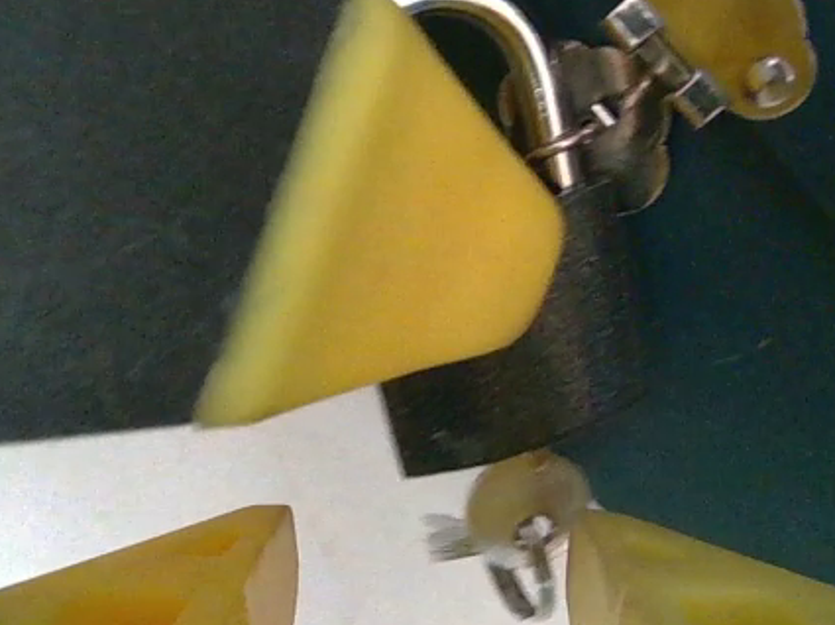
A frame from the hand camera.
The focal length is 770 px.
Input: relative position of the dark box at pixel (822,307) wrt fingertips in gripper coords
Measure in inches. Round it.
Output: 2 in to the right, 1 in up, 0 in forward.
